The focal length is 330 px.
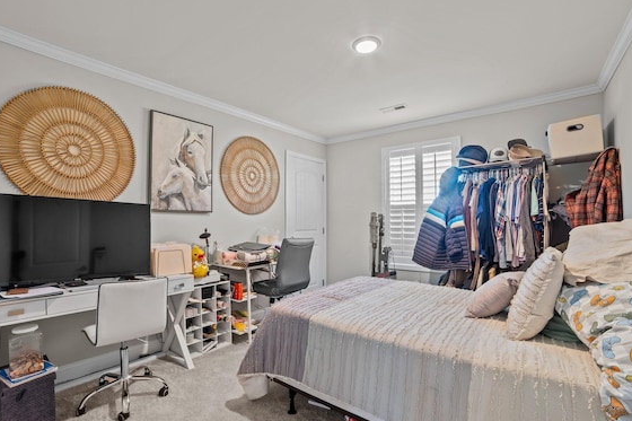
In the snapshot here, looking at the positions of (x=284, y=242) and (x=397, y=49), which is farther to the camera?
(x=284, y=242)

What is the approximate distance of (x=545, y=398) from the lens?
4.01ft

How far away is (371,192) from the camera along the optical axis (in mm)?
4758

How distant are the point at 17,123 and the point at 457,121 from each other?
14.1 feet

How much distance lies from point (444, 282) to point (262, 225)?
2237mm

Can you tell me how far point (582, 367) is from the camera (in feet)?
4.23

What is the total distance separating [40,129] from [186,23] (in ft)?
4.38

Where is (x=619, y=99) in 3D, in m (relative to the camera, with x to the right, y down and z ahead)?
(2.41, -0.88, 2.75)

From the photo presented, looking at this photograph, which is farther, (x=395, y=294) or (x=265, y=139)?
(x=265, y=139)

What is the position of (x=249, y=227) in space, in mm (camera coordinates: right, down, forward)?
(-816, 211, 3936)

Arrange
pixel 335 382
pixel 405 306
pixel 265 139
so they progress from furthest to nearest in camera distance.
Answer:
1. pixel 265 139
2. pixel 405 306
3. pixel 335 382

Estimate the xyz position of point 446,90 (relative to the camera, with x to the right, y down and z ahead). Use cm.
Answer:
(129, -119, 334)

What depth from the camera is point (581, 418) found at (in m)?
1.16

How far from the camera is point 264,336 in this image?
81.9 inches

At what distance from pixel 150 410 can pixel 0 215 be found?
5.20 ft

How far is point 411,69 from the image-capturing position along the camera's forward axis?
9.33ft

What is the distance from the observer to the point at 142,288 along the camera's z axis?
2.09 m

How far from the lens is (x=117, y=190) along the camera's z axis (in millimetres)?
2700

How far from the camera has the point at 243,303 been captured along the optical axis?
3.73m

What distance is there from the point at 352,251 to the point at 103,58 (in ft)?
12.2

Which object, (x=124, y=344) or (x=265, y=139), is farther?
(x=265, y=139)

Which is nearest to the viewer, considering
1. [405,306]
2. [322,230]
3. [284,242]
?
[405,306]

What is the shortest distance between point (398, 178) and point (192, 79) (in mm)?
2836
